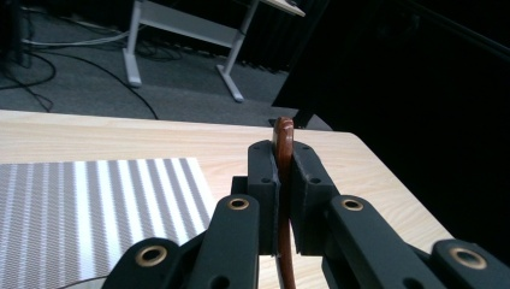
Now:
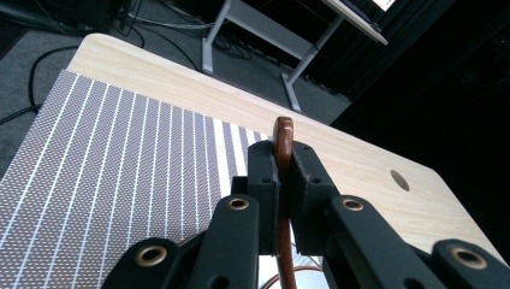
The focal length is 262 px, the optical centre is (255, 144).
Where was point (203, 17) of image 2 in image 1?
[119, 26]
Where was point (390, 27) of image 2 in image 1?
out of view
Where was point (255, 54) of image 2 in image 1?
[185, 52]
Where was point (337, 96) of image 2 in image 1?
[278, 74]
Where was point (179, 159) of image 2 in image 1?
[23, 224]
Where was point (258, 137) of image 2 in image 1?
[134, 165]
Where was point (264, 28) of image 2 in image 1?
[183, 24]
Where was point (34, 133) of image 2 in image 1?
out of view
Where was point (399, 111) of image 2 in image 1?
[332, 76]
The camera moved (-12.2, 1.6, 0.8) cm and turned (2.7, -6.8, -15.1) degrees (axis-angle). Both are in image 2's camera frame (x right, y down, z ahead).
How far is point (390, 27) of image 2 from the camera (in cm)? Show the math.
Match in image 1: out of view, so can't triangulate
Depth by eye ≈ 222.9 cm
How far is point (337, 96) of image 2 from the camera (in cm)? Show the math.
Match in image 1: (278, 74)
Lens distortion: small
Without the rotation = (278, 74) rotated by (-2.7, 6.8, 15.1) degrees = (325, 98)
Parallax in x = 325 - 337 = -12 px
Pixels from centre = 325 - 255 = 70 px
Depth = (focal length · move right - pixels from centre · move ahead) / parallax = (262 · (-12.2) - 70 · 0.8) / (-12) = (-3196.4 - 56) / (-12) = -3252.4 / (-12) = 271.0 cm
